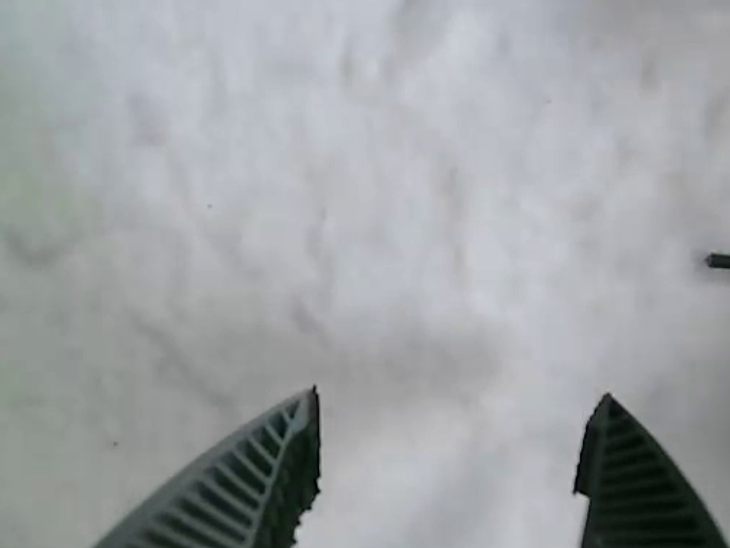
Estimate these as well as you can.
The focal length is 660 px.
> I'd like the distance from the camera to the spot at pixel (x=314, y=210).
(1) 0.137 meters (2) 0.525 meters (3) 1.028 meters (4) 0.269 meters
(1) 0.137 meters
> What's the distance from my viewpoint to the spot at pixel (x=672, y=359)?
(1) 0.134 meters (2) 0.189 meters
(1) 0.134 meters
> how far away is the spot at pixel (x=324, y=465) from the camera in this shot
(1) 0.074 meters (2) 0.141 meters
(2) 0.141 meters
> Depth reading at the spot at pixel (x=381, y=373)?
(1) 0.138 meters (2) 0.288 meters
(1) 0.138 meters
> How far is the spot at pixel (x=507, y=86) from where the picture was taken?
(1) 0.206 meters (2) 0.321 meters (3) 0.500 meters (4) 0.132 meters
(4) 0.132 meters
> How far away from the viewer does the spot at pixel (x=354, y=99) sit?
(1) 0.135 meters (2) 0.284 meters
(1) 0.135 meters
